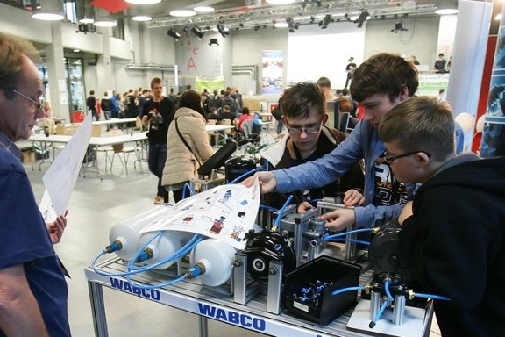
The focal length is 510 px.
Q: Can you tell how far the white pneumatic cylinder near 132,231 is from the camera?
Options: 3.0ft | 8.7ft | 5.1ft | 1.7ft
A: 5.1ft
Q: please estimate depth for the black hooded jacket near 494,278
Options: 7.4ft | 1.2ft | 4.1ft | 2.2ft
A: 4.1ft
